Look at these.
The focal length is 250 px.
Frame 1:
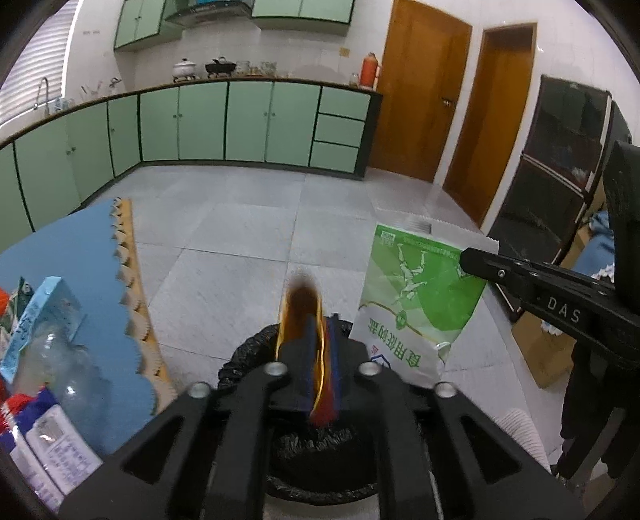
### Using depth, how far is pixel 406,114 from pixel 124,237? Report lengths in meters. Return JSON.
{"estimate_m": 2.52}

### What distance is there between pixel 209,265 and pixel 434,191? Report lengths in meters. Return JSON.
{"estimate_m": 2.12}

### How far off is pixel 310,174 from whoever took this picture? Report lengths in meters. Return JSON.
{"estimate_m": 1.87}

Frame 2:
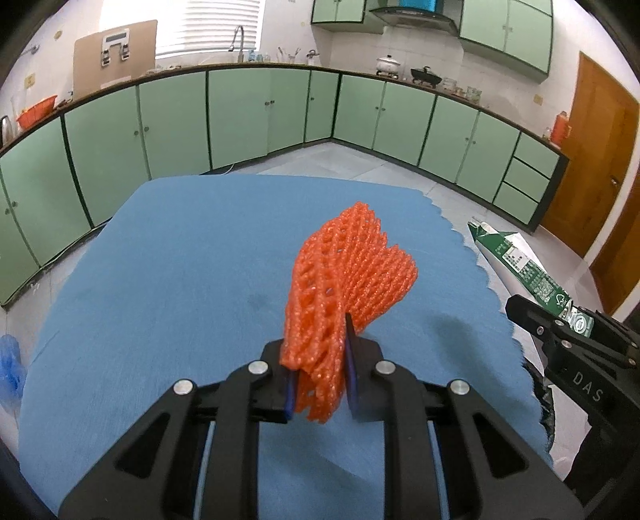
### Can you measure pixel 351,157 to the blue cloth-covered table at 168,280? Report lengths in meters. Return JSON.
{"estimate_m": 1.99}

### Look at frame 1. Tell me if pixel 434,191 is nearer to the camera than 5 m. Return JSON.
{"estimate": true}

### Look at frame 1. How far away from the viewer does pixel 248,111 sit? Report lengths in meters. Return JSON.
{"estimate_m": 1.55}

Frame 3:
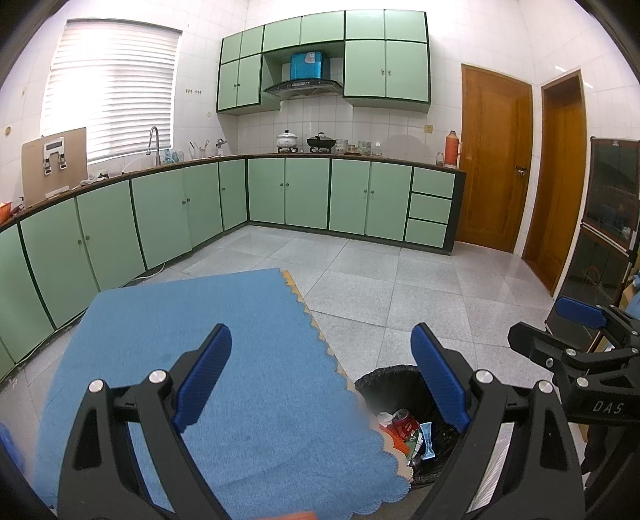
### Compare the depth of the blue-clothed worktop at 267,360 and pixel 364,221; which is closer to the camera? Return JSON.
{"estimate": "blue-clothed worktop at 267,360"}

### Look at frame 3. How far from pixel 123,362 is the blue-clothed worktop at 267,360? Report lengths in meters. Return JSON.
{"estimate_m": 0.26}

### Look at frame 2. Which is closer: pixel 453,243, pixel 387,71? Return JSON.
{"estimate": "pixel 453,243"}

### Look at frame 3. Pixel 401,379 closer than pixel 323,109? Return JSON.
{"estimate": true}

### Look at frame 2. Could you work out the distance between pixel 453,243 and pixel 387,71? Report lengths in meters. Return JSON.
{"estimate_m": 2.23}

